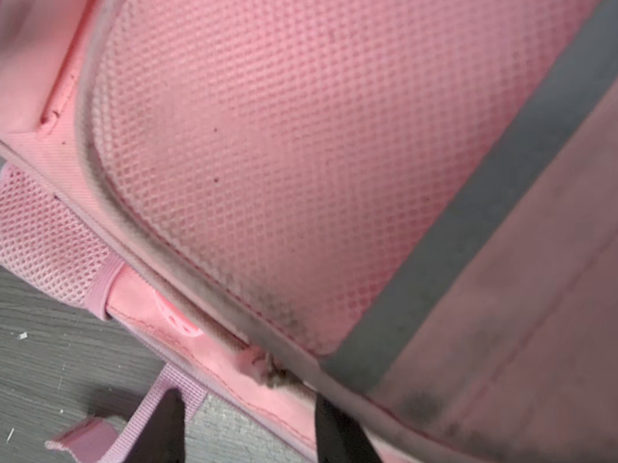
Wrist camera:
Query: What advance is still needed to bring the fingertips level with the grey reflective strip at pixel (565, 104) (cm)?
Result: 0.9cm.
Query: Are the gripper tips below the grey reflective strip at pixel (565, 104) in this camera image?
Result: Yes.
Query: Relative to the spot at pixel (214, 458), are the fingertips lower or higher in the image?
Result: Higher.
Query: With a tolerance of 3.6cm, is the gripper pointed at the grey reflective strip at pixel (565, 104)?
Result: No.
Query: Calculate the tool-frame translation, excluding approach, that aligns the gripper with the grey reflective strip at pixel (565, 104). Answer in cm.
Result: 5.9cm to the right and 6.7cm up.
